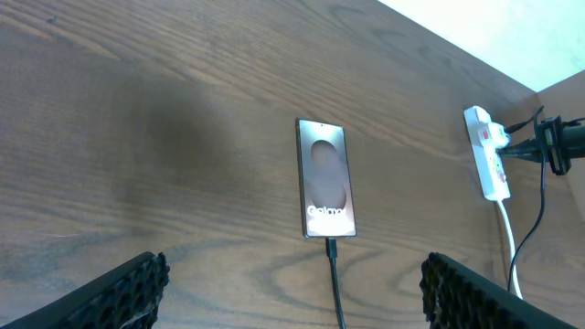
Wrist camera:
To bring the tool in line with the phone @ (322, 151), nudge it right.
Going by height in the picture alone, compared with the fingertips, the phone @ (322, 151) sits higher.
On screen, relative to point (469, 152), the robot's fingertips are lower.
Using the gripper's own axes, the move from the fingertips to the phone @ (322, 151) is 1.5 inches to the right, 3.6 inches down and 12.1 inches forward.
